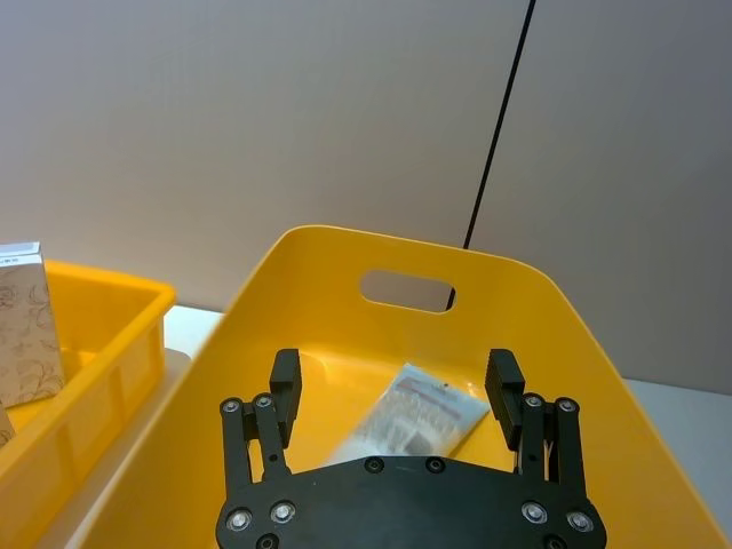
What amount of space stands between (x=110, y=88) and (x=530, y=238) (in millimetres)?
361

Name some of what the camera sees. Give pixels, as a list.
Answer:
- flat clear packet [418,418]

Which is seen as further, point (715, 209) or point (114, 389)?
point (715, 209)

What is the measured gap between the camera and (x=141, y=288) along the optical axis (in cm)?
31.7

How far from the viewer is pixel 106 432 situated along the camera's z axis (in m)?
0.268

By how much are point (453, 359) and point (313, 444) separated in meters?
0.140

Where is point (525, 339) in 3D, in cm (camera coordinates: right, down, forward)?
(12.0, 4.9, 34.1)

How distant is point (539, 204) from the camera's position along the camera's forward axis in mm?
369

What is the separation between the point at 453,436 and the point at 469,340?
94 millimetres

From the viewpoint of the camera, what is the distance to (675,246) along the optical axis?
37.6 cm

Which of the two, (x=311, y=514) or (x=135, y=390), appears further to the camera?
(x=135, y=390)

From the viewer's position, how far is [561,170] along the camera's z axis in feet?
1.164

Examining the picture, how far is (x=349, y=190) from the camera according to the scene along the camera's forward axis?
0.375 meters

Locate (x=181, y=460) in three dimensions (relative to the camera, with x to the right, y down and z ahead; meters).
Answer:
(-0.074, 0.074, 0.177)

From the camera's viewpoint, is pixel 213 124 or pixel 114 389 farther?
pixel 213 124

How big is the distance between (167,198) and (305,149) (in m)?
0.131

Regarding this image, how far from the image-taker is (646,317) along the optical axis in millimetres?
410

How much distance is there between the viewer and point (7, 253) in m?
0.265
